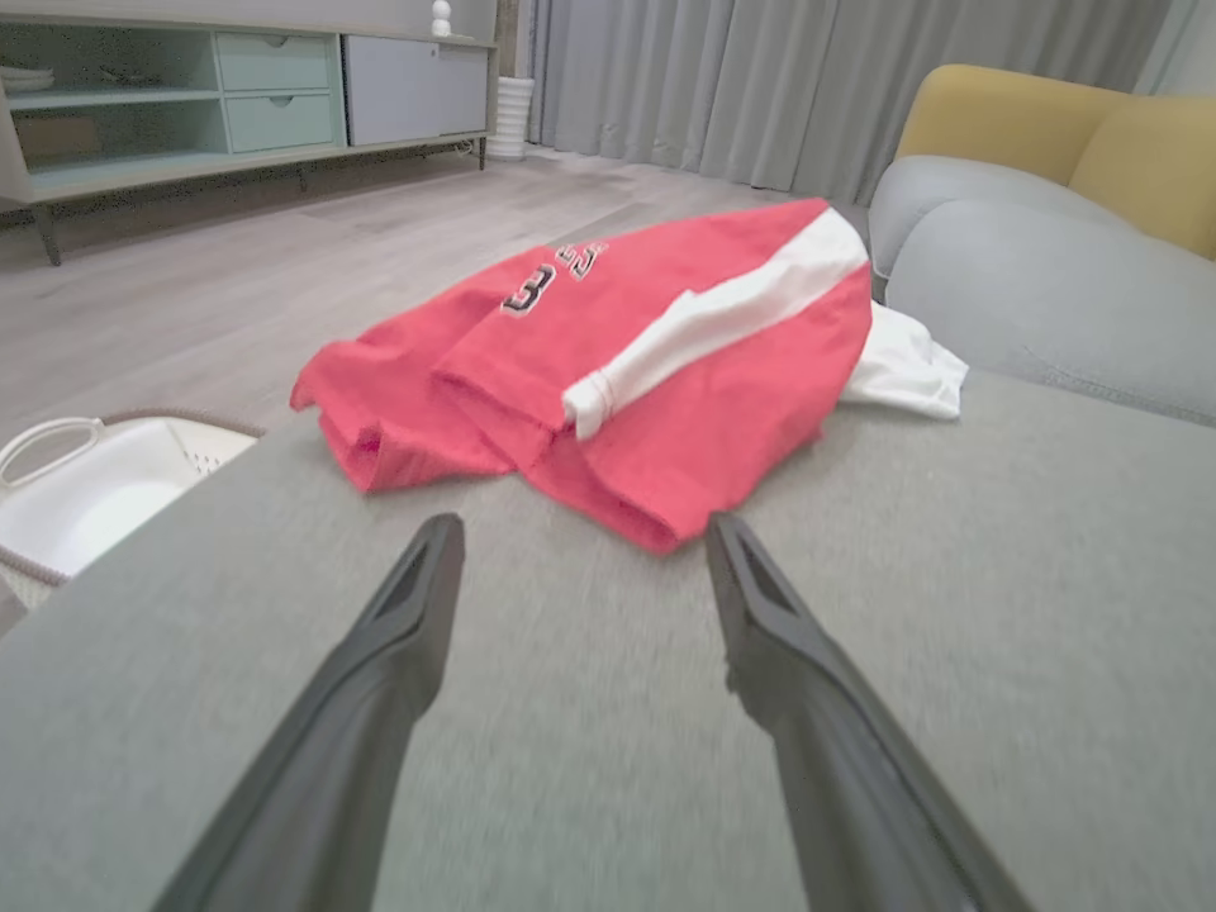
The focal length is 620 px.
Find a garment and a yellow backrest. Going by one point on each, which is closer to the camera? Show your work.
Garment: pixel (626, 369), depth ~ 23.6 cm
Yellow backrest: pixel (1178, 160), depth ~ 151.3 cm
Comparison: 23.6 < 151.3
Closer to the camera: garment
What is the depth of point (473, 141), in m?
2.890
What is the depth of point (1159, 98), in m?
1.819
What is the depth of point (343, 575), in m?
0.213
